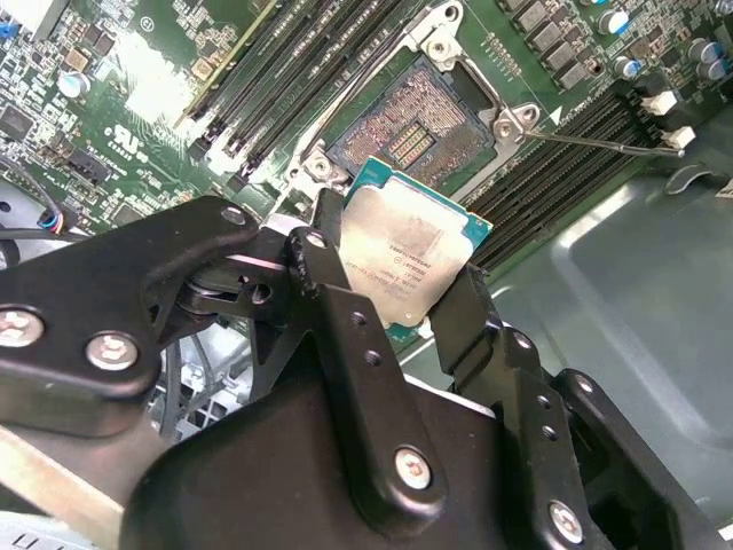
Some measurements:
The estimated depth of the surface at (692, 387) from the camera is fifteen centimetres.
The estimated depth of the surface at (298, 42) from the camera is eighteen centimetres.
The estimated depth of the surface at (561, 134) from the camera is twenty-one centimetres.
